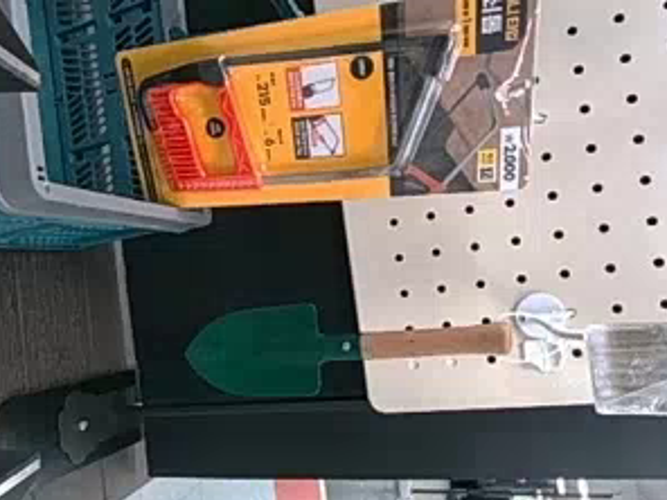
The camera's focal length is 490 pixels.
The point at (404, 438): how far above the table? 29.5 cm.
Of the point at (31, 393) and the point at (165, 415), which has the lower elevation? The point at (31, 393).
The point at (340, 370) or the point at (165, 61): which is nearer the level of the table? The point at (165, 61).
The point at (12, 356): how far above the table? 0.0 cm.
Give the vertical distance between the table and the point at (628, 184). 48.7 cm.
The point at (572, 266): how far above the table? 44.3 cm.
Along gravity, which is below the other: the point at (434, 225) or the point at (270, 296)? The point at (270, 296).
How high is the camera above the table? 36.9 cm.
